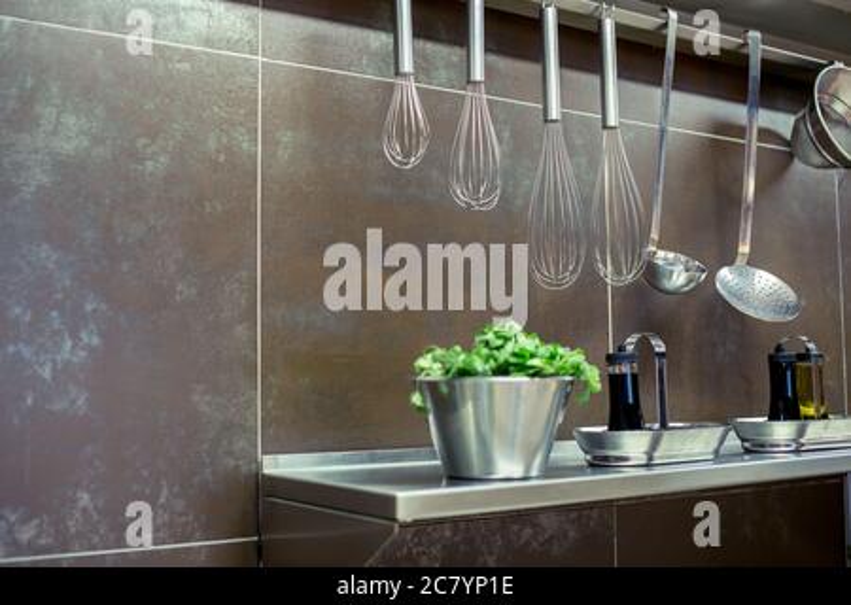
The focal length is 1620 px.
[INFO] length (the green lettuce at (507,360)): 0.6 ft
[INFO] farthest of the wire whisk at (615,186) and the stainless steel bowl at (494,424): the wire whisk
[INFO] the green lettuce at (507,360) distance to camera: 5.4 ft
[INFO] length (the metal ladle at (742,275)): 1.3 ft
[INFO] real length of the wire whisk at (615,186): 1.2 ft
